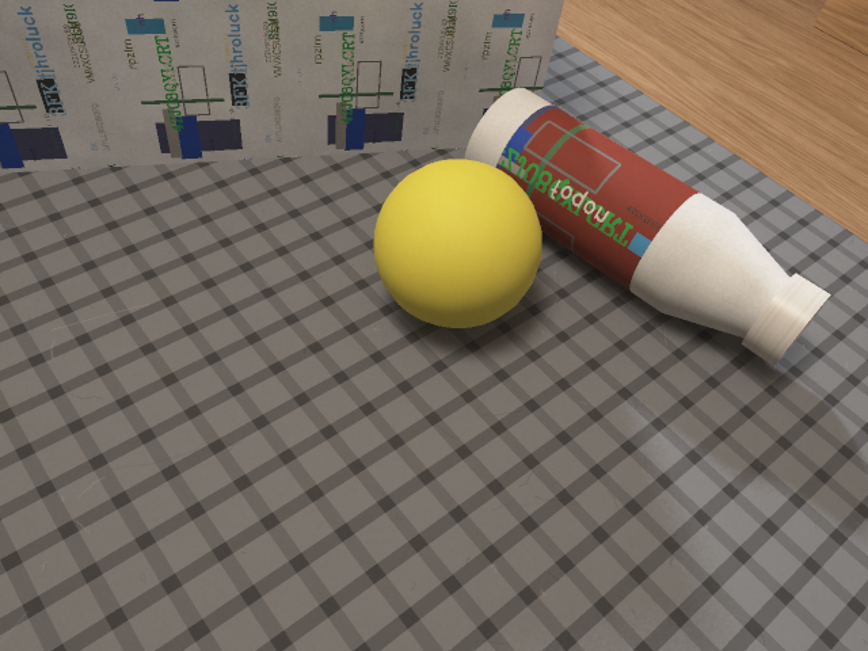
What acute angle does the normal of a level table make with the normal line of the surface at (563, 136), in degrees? 13 deg
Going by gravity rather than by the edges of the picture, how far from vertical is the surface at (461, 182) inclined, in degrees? 83 deg
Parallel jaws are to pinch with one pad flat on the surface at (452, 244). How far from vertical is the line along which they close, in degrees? 49 deg
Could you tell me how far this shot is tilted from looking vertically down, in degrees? 40 deg
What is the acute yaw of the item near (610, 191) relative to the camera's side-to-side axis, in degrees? 43 deg
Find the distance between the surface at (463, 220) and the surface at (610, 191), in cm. 7 centimeters
